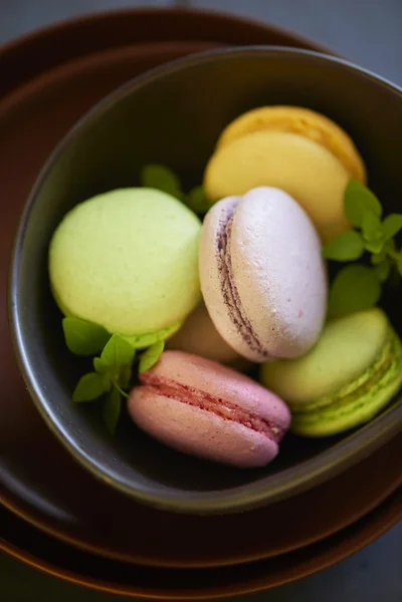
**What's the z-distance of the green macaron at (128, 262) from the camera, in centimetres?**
29.3 cm.

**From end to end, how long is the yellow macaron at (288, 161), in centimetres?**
Estimated 4.5 cm.

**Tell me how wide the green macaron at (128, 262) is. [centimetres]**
I'd say 4.3 cm.

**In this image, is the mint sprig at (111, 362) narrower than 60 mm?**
yep

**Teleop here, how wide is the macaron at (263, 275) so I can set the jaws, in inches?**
Just about 1.8 in.

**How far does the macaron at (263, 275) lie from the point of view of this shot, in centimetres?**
Around 27.2 cm.

